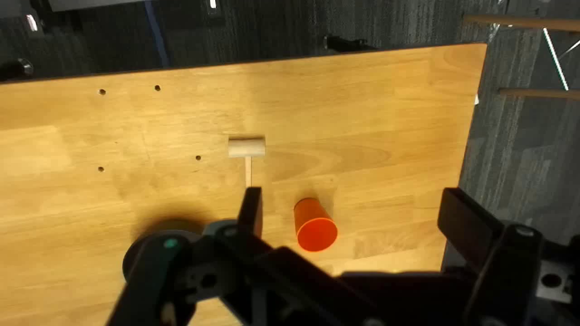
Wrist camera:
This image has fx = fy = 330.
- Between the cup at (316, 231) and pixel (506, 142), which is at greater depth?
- pixel (506, 142)
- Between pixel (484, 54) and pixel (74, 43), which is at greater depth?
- pixel (74, 43)
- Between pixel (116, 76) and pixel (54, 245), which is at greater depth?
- pixel (54, 245)
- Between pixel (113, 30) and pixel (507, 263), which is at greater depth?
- pixel (113, 30)
